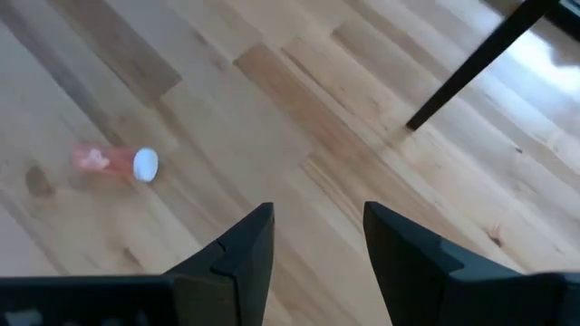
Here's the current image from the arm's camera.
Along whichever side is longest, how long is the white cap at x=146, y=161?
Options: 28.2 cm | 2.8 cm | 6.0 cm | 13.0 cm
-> 2.8 cm
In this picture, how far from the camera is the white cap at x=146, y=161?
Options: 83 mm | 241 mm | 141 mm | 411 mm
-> 241 mm
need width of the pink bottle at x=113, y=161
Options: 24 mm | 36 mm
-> 24 mm
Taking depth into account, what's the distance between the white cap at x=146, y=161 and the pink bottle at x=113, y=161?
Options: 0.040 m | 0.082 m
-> 0.040 m
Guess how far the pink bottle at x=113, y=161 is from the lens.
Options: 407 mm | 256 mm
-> 256 mm
